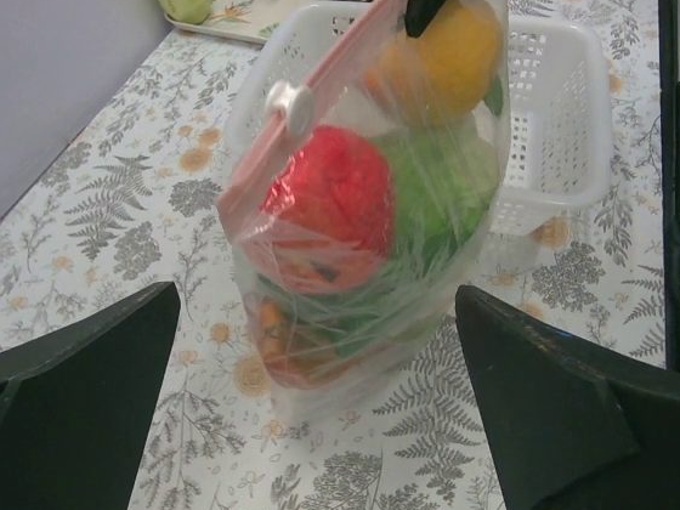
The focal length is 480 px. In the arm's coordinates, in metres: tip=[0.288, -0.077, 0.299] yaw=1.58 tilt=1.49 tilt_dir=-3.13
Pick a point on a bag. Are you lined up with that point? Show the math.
Bag: pixel (355, 204)
Going straight down, the gripper lands at: (351, 462)
Offset right in the picture ≈ 0.014 m
Offset up in the picture ≈ 0.036 m
Picture right, in the arm's axes = (cos(yaw), sin(yaw)) = (cos(1.58), sin(1.58)) = (-0.009, 1.000)
Picture up, in the arm's axes = (-sin(yaw), cos(yaw)) = (-1.000, -0.009)
Move = offset right × picture right + offset up × picture up = 0.014 × (-0.009, 1.000) + 0.036 × (-1.000, -0.009) = (-0.036, 0.014) m
New position = tip + move = (0.288, -0.077) + (-0.036, 0.014) = (0.252, -0.063) m
Distance to move = √((-0.036)² + 0.014²) = 0.039 m
Lined up (within 0.02 m)? 0.039 ≥ 0.02, so no
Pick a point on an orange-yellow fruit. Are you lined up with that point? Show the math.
Orange-yellow fruit: pixel (430, 79)
Going straight down, the gripper lands at: (351, 462)
Offset right in the picture ≈ 0.051 m
Offset up in the picture ≈ 0.115 m
Picture right, in the arm's axes = (cos(yaw), sin(yaw)) = (cos(1.58), sin(1.58)) = (-0.009, 1.000)
Picture up, in the arm's axes = (-sin(yaw), cos(yaw)) = (-1.000, -0.009)
Move = offset right × picture right + offset up × picture up = 0.051 × (-0.009, 1.000) + 0.115 × (-1.000, -0.009) = (-0.115, 0.050) m
New position = tip + move = (0.288, -0.077) + (-0.115, 0.050) = (0.173, -0.027) m
Distance to move = √((-0.115)² + 0.050²) = 0.125 m
Lined up (within 0.02 m)? 0.125 ≥ 0.02, so no
